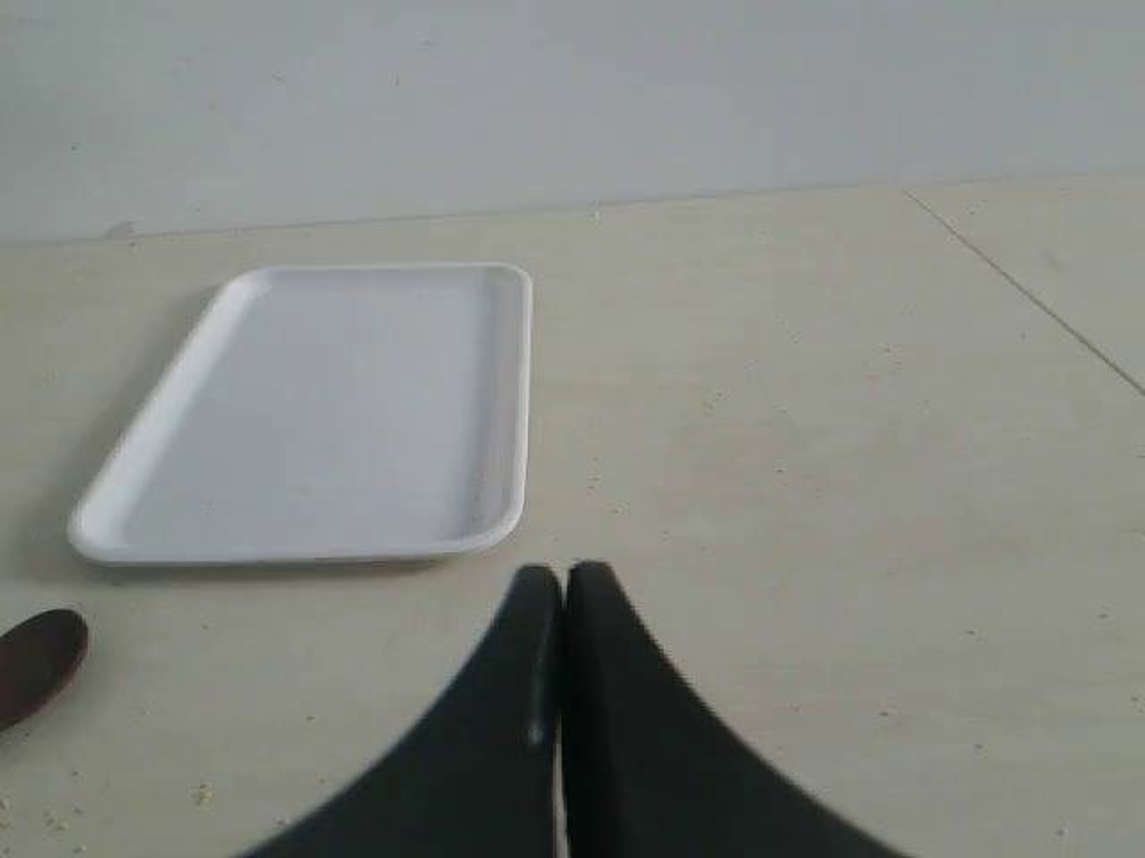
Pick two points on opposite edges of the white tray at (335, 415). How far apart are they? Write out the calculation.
True span ≈ 19.4 cm
Edges: (137, 418), (527, 408)
Apparent span = sqrt((527 - 137)^2 + (418 - 408)^2) = 390 px
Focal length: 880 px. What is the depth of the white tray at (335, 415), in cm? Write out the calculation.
Depth = focal length * true span / apparent span = 880 * 19.4 / 390 = 43.8 cm
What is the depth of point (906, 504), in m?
0.395
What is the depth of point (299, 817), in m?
0.281
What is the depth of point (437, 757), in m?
0.072
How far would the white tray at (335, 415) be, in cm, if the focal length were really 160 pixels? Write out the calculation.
Depth = focal length * true span / apparent span = 160 * 19.4 / 390 = 8.0 cm
